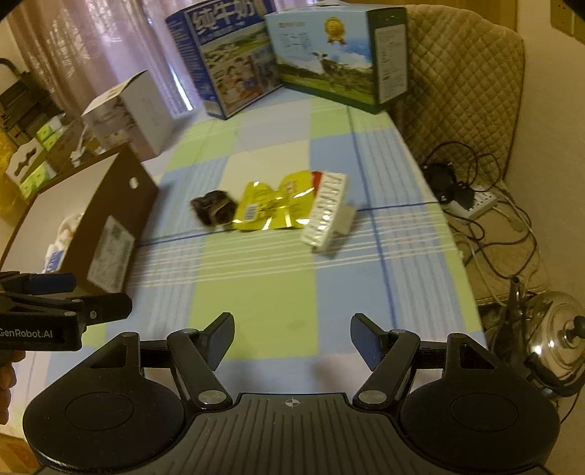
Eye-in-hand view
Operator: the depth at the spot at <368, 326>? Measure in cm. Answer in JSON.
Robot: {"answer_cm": 11.1}
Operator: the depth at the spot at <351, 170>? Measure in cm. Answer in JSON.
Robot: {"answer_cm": 37.3}
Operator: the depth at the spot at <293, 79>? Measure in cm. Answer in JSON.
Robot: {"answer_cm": 53.8}
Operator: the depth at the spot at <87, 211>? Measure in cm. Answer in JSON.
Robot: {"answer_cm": 28.2}
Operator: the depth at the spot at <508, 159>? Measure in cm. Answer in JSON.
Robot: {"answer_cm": 62.0}
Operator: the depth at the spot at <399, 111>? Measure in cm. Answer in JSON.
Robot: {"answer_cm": 57.0}
